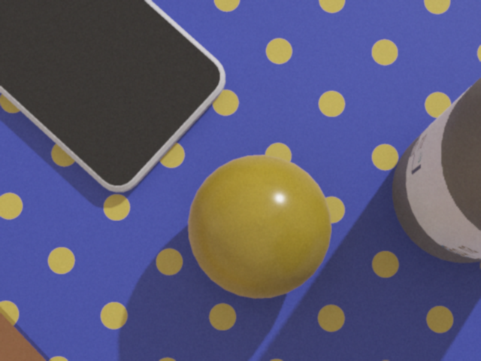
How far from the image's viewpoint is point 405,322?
464 mm

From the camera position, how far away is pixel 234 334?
46.4 centimetres

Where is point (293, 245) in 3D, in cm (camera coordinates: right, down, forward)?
(2.0, 2.4, 41.5)

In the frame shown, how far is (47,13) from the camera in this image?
18.53 inches

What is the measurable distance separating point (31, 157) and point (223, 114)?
0.275 feet

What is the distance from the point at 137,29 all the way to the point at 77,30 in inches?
0.99

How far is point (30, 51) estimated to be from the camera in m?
0.469

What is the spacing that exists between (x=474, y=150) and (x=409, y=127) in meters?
0.151

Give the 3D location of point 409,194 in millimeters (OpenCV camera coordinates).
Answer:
(65, 5, 424)

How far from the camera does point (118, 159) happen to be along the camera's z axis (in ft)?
1.521

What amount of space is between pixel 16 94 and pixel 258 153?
0.343 feet

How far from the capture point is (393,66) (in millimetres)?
477

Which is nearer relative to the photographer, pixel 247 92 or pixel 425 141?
pixel 425 141

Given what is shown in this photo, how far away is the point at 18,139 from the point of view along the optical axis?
0.473 metres

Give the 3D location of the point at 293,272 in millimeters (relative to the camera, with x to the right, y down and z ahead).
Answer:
(20, 35, 421)

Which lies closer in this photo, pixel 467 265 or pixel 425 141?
pixel 425 141

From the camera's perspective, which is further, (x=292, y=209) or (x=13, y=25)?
(x=13, y=25)

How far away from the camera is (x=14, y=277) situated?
1.530ft

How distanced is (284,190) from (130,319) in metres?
0.095

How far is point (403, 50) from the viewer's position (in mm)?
477

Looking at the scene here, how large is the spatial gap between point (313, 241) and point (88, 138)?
0.358 ft
